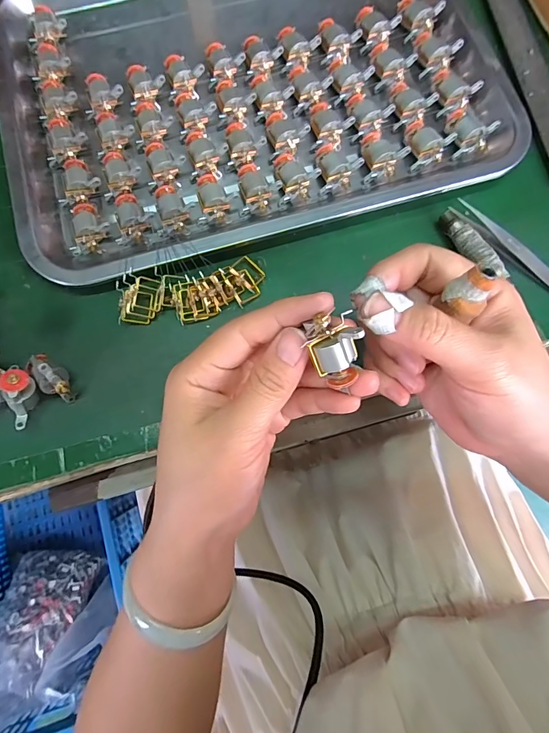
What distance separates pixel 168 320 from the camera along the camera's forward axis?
261 mm

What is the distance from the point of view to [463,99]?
277 mm

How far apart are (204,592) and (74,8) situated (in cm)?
42.0

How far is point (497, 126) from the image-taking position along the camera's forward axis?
0.267 metres

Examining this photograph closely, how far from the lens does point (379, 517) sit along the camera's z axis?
15.86 inches

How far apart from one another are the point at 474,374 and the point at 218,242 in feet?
0.544

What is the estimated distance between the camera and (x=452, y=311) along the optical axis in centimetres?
17.2

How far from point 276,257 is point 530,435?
0.174 meters

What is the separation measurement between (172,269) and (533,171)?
263 millimetres

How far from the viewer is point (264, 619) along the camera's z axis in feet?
1.243

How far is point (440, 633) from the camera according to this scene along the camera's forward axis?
0.227 metres

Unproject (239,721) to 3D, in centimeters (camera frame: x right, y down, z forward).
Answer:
(-3.1, 29.5, 37.7)

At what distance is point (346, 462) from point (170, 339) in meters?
0.317

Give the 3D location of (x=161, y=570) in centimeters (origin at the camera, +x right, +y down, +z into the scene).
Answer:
(-5.2, 9.2, 19.7)

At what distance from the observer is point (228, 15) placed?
300 millimetres

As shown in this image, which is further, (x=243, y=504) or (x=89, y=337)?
(x=89, y=337)

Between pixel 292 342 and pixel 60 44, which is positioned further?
pixel 60 44

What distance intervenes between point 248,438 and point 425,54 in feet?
1.022

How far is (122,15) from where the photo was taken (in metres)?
0.296

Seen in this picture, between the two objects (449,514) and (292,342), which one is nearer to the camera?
(292,342)

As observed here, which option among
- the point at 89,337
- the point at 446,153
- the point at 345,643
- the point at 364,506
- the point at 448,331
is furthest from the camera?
the point at 364,506

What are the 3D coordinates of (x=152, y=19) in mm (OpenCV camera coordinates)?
(-98, -280, 298)

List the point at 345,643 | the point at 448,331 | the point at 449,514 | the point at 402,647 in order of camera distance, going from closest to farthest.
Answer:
the point at 448,331 → the point at 402,647 → the point at 345,643 → the point at 449,514
